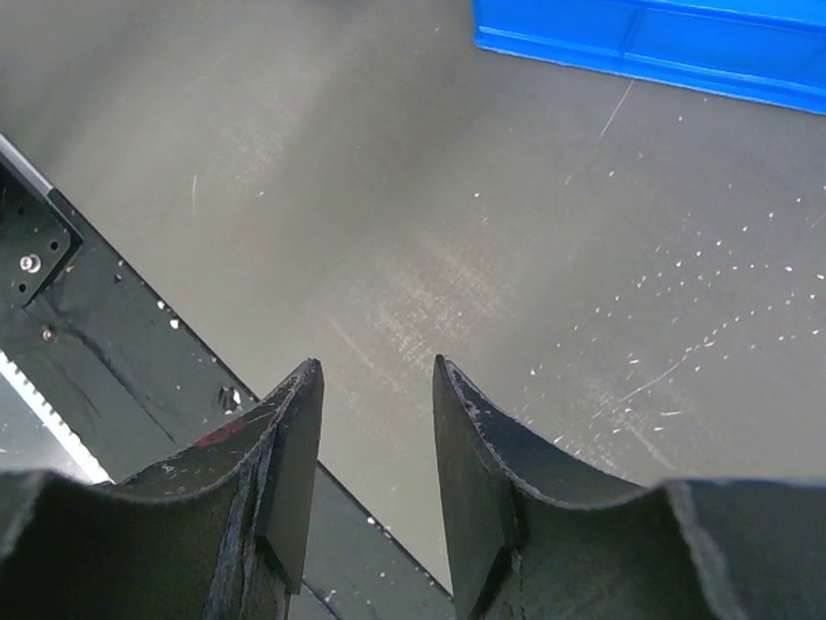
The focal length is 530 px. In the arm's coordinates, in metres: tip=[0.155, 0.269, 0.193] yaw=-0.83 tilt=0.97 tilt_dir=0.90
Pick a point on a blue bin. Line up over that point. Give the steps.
Blue bin: at (633, 22)
Where the gripper would land: (445, 354)
Gap right in the image ~ 0.098 m
Gap up in the image ~ 0.162 m
Image right, in the arm's axes = (cos(yaw), sin(yaw)) = (cos(-0.83), sin(-0.83)) = (0.675, -0.738)
Image up, in the arm's axes = (-sin(yaw), cos(yaw)) = (0.738, 0.675)
Move = gap right * image right + gap up * image up = 0.098 * (0.675, -0.738) + 0.162 * (0.738, 0.675) = (0.186, 0.037) m
New position = tip + move = (0.155, 0.269) + (0.186, 0.037) = (0.341, 0.306) m
Length of the move = sqrt(0.186**2 + 0.037**2) = 0.190 m
Lined up already (within 0.02 m)? 0.190 >= 0.02, so no
